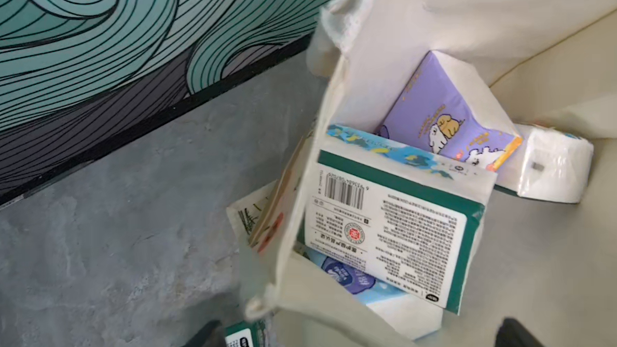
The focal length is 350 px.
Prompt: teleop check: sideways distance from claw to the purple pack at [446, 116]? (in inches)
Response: The side offset from the fingertips to the purple pack at [446, 116] works out to 2 in to the right.

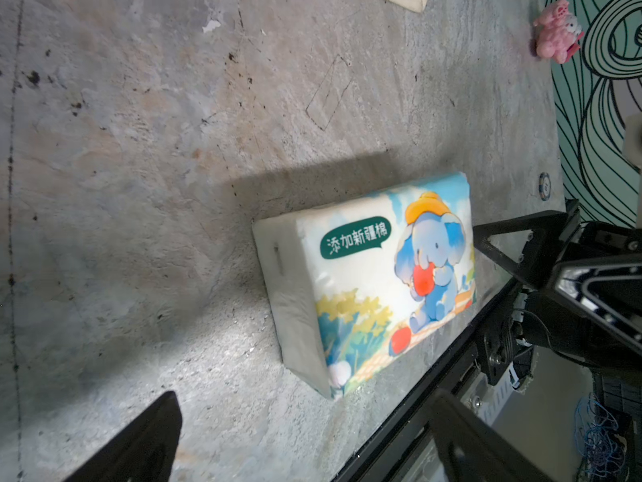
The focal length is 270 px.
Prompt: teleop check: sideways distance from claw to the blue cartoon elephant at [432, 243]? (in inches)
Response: The side offset from the fingertips to the blue cartoon elephant at [432, 243] works out to 3 in to the right.

